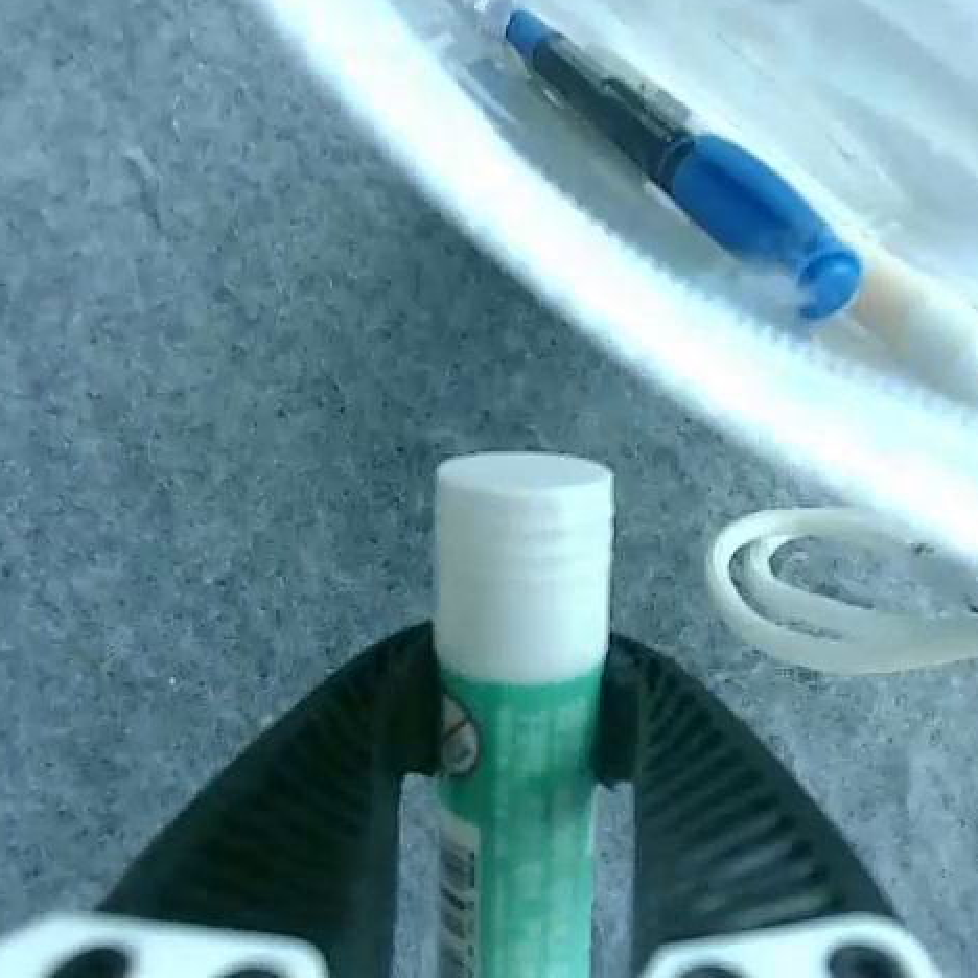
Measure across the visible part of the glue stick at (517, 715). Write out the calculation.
Real size ≈ 1.8 cm
Endpoints: (441, 715), (596, 715)
Apparent size = 596 − 441 = 155 px
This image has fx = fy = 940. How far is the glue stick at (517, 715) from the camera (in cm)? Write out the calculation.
Distance = focal length × real size / apparent size = 940 × 1.8 / 155 = 10.9 cm
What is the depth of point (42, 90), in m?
0.239
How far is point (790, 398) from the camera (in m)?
0.248
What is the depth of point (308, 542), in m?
0.227
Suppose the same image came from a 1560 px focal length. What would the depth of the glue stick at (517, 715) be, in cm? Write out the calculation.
Distance = focal length × real size / apparent size = 1560 × 1.8 / 155 = 18.1 cm
